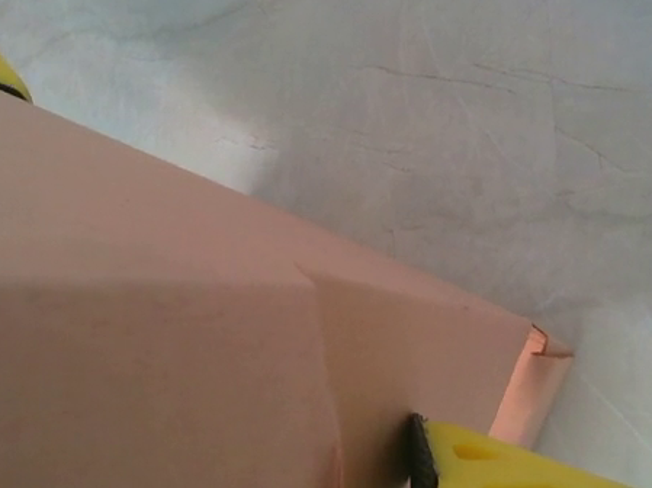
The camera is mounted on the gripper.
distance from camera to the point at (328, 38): 9.6 in
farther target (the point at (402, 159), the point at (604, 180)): the point at (402, 159)
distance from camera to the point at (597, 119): 6.9 in
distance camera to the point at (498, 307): 6.9 in
